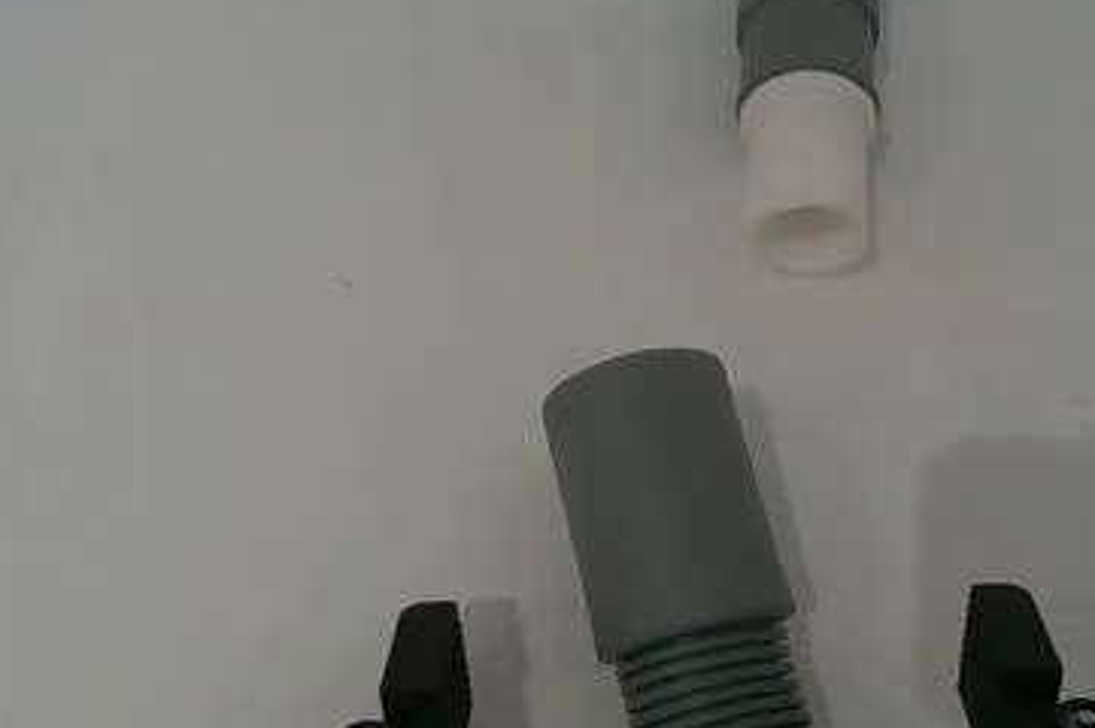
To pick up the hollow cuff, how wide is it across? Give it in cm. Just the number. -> 2.7
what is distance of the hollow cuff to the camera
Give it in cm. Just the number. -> 16.3
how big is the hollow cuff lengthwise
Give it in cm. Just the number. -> 4.0
